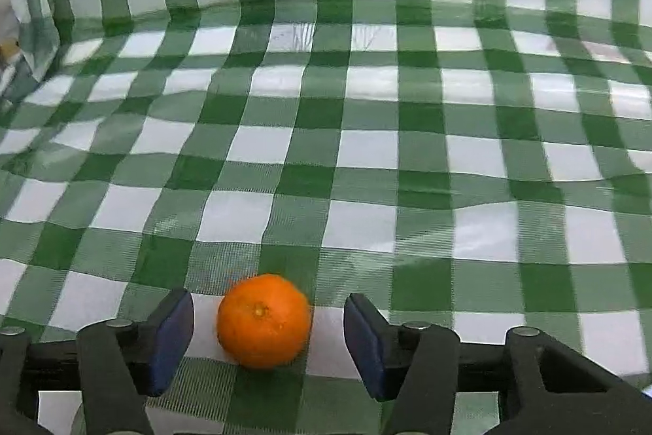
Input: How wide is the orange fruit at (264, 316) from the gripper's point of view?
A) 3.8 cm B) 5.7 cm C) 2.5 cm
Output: A
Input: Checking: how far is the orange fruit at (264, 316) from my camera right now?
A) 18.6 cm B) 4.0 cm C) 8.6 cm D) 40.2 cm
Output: A
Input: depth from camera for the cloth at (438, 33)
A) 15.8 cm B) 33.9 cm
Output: B
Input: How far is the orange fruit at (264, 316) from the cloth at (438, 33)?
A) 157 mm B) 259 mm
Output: B
